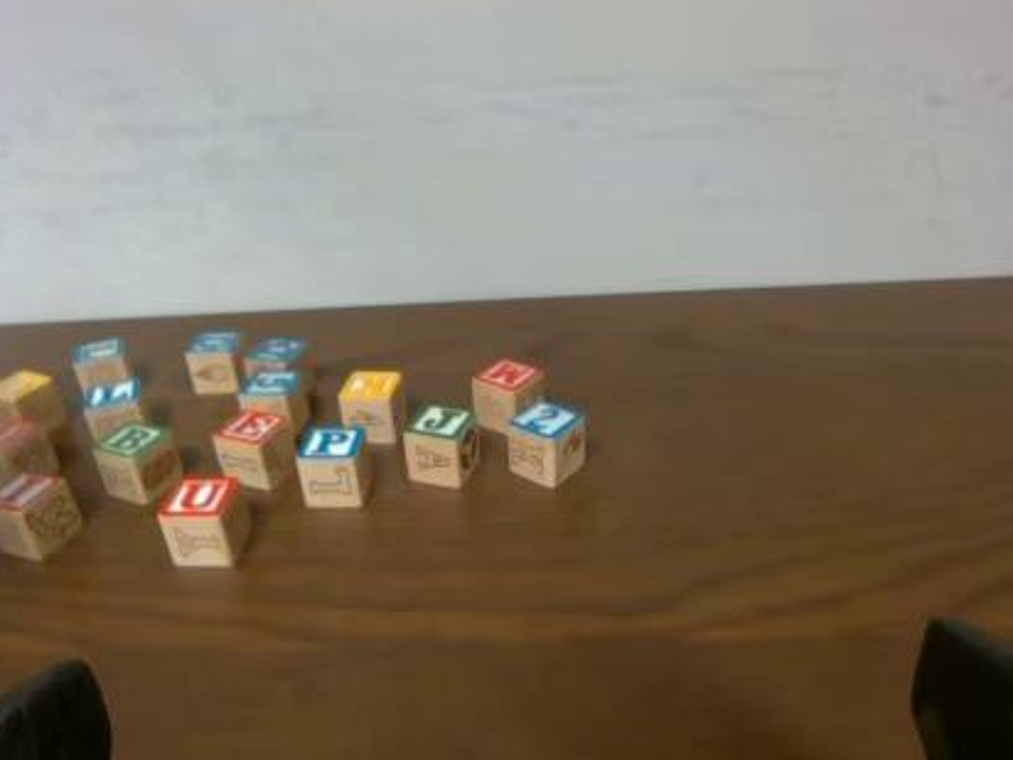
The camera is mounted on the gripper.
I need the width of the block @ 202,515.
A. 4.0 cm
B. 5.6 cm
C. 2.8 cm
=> A
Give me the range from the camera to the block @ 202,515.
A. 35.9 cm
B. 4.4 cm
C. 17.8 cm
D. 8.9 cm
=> A
